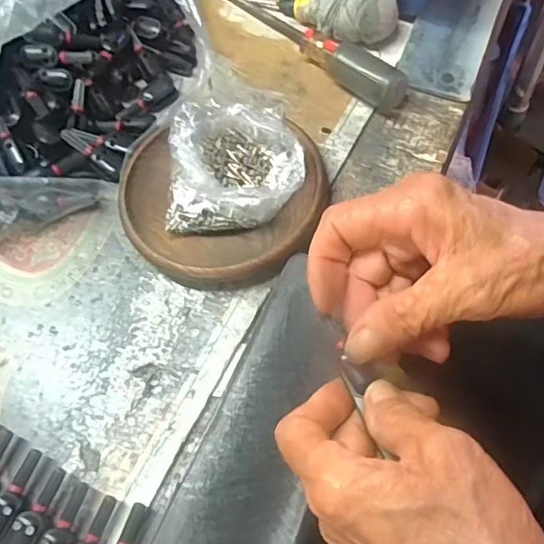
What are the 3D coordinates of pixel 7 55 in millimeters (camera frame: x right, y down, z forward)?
(-156, -127, 355)

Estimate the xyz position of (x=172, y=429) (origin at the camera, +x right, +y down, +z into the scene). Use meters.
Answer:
(-0.049, 0.079, 0.277)

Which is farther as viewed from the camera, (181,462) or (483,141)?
(483,141)

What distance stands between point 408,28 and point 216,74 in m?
0.135

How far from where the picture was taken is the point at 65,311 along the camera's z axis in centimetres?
31.7

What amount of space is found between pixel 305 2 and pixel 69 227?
21.4 cm

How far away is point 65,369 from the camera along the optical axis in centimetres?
29.9

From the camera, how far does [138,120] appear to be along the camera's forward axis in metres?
0.360

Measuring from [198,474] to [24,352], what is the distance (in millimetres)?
123

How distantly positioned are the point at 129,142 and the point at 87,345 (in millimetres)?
128

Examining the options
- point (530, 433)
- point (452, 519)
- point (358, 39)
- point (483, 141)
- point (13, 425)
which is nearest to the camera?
point (452, 519)

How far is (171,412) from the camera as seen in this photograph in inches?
11.03

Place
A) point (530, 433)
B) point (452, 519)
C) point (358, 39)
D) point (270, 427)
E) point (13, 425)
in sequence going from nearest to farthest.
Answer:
point (452, 519) → point (270, 427) → point (13, 425) → point (530, 433) → point (358, 39)

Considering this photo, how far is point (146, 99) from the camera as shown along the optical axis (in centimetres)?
36.7

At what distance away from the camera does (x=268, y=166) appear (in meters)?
0.324

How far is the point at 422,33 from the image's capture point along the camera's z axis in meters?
0.371

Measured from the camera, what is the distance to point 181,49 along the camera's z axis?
38.5cm

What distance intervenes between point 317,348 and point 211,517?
93 millimetres

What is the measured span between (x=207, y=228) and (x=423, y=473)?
18.5 cm

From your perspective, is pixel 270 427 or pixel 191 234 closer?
pixel 270 427

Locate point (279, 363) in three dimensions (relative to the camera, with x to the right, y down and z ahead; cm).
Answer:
(0.5, 4.6, 27.3)

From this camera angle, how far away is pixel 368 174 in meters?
0.334

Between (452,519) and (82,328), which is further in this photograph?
(82,328)
